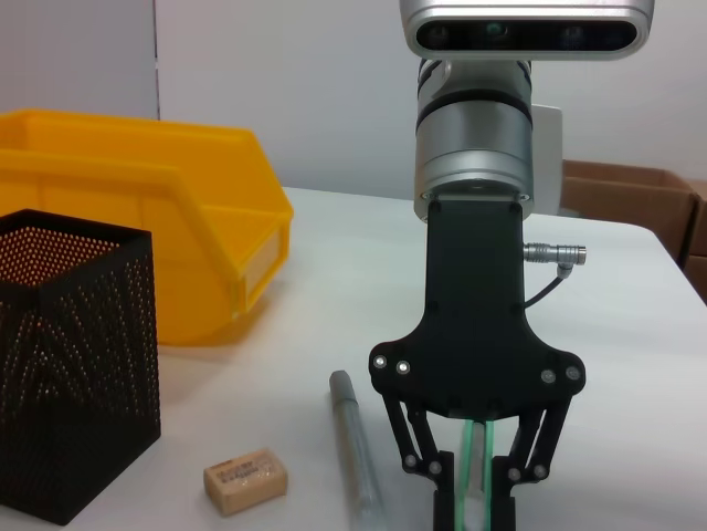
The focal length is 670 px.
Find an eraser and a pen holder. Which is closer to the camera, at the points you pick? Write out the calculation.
Eraser: at (245, 481), depth ≈ 30.0 cm
Pen holder: at (66, 354), depth ≈ 26.8 cm
Comparison: 26.8 < 30.0
Closer: pen holder
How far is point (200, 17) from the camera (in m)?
0.826
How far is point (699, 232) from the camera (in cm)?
245.7
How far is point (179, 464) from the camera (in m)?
0.329
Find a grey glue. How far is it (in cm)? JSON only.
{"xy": [354, 454], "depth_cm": 32.4}
